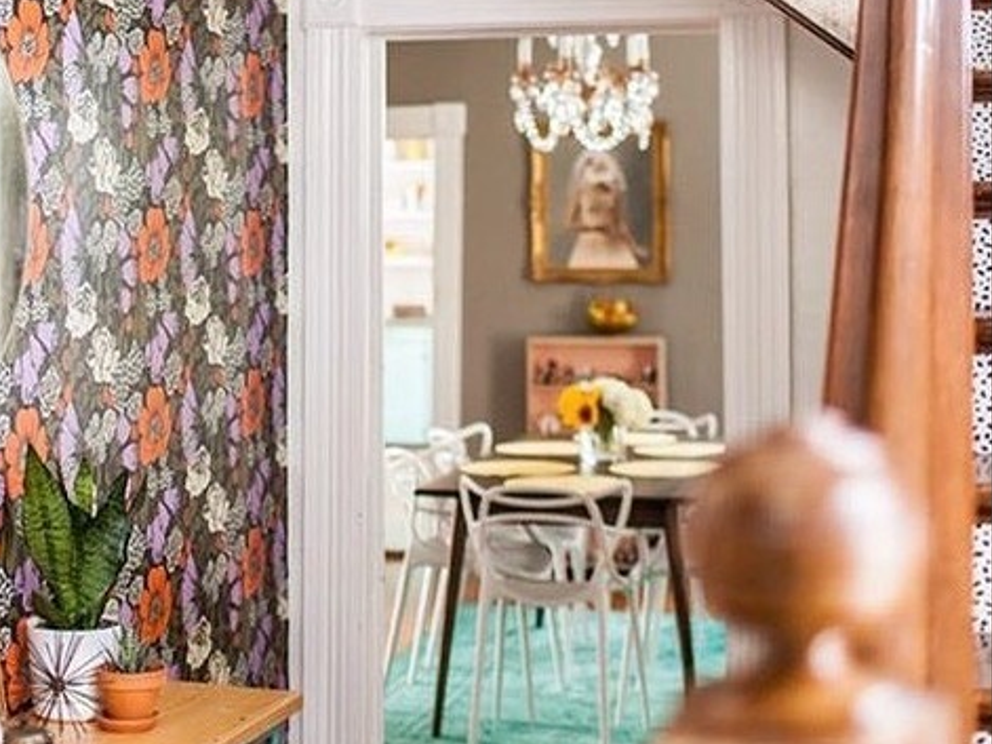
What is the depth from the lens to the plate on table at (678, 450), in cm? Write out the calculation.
Edge pixels: (631, 449), (725, 449)
Real size across the view ≈ 37.6 cm
Size in pixels = 725 - 631 = 94 px
Focal length ≈ 1720 px
Depth = focal length · real size / size in pixels = 1720 · 37.6 / 94 = 688.0 cm
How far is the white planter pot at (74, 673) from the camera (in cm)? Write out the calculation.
Edge pixels: (75, 629), (75, 723)
Real size across the view ≈ 15.4 cm
Size in pixels = 723 - 629 = 94 px
Depth = focal length · real size / size in pixels = 1720 · 15.4 / 94 = 281.8 cm
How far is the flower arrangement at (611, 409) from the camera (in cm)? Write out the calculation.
Edge pixels: (556, 409), (654, 409)
Real size across the view ≈ 36.3 cm
Size in pixels = 654 - 556 = 98 px
Depth = focal length · real size / size in pixels = 1720 · 36.3 / 98 = 637.1 cm
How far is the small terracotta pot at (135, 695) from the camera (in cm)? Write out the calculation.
Edge pixels: (95, 683), (166, 683)
Real size across the view ≈ 11.4 cm
Size in pixels = 166 - 95 = 71 px
Depth = focal length · real size / size in pixels = 1720 · 11.4 / 71 = 276.2 cm
